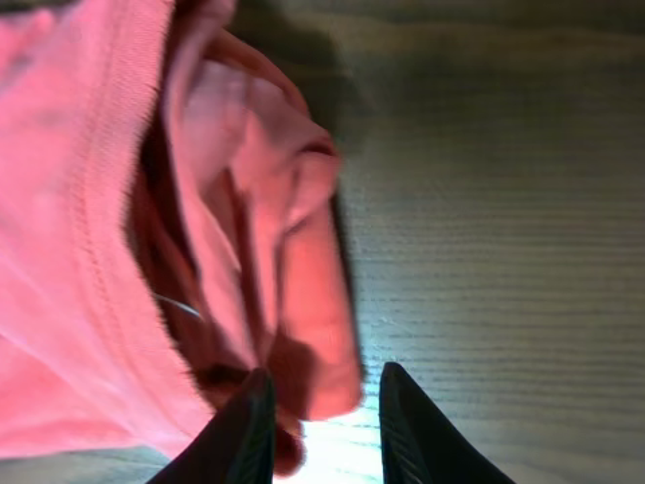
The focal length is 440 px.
depth of pixel (577, 379)
(Unit: inches)
~7.3 inches

Please give distance of pixel (577, 379) from pixel (32, 433). (Unit: inches)
~9.9 inches

Range to pixel (641, 291) in inches?
~7.0 inches

Say how much deeper pixel (32, 433) sits than pixel (320, 226). (Unit: inches)
~1.5 inches

From this vantage point, how far off is pixel (598, 428) in inches?
~7.4 inches

What distance separates pixel (324, 332) from the camera in inches?
~7.0 inches

how about pixel (485, 135), is it farther than 20 inches from the camera
No

